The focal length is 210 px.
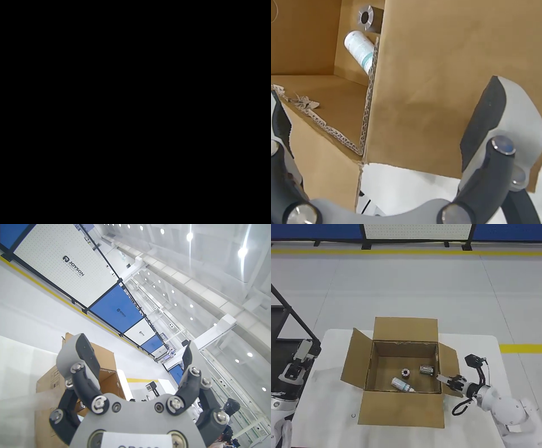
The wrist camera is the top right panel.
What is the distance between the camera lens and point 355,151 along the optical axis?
17.3cm

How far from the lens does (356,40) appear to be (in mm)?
324

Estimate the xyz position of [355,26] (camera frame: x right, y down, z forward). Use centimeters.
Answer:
(-10.1, -15.8, 37.7)

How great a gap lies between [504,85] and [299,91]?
284 mm

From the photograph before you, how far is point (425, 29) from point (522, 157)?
0.09 meters

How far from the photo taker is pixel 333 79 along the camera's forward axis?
1.322ft

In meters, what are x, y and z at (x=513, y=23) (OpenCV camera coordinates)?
(0.068, -0.054, 0.129)

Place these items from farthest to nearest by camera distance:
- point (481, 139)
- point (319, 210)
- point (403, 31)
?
point (403, 31)
point (481, 139)
point (319, 210)

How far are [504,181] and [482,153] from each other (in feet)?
0.04

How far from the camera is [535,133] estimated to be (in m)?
0.09

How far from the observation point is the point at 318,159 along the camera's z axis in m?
0.19

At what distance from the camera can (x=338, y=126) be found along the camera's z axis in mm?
210

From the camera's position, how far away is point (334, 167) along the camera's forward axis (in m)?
0.18

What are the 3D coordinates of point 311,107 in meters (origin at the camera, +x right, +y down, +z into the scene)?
(-0.113, -0.002, 0.242)

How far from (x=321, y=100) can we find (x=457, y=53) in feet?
0.68

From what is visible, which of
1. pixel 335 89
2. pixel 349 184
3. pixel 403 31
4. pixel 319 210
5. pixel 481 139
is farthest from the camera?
pixel 335 89

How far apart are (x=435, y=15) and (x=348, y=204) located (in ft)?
0.49

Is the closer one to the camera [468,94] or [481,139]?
[481,139]

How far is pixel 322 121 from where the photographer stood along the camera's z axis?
214 mm

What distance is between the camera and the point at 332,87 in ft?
1.13

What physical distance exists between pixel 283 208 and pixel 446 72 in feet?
0.36

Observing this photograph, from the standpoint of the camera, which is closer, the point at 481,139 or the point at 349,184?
the point at 481,139

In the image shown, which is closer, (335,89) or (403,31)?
(403,31)
